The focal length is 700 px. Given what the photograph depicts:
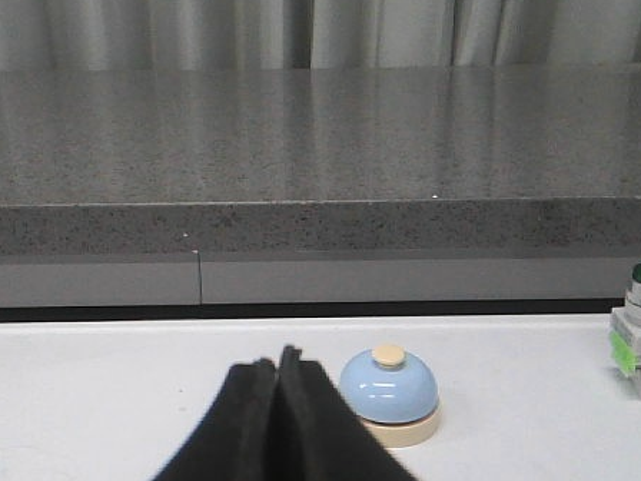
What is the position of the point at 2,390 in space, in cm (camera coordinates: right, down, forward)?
(-21.0, 9.9, 45.2)

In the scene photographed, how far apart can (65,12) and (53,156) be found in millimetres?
555

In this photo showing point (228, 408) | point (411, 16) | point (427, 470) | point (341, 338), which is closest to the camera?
point (228, 408)

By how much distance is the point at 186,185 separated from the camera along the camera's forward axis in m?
0.548

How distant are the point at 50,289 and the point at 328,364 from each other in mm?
226

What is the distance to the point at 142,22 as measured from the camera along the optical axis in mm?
1111

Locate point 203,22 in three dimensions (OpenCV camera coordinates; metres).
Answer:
(-0.182, -0.341, 1.092)

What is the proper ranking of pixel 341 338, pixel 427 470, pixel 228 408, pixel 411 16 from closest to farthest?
pixel 228 408
pixel 427 470
pixel 341 338
pixel 411 16

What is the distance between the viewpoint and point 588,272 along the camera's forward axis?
1.765ft

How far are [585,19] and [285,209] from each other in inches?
33.95

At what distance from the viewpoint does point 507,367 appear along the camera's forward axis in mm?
486

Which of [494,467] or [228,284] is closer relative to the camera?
[494,467]

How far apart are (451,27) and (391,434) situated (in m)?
0.851

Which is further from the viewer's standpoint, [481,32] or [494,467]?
[481,32]

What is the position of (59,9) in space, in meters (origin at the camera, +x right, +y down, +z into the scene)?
(-0.408, -0.361, 1.081)

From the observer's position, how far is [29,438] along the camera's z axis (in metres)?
0.407

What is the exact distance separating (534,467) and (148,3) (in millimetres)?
945

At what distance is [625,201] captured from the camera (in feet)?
1.697

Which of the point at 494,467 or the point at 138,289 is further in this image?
the point at 138,289

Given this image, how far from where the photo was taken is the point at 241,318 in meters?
0.558

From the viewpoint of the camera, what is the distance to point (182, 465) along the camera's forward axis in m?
0.082

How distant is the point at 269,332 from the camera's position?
1.725 ft
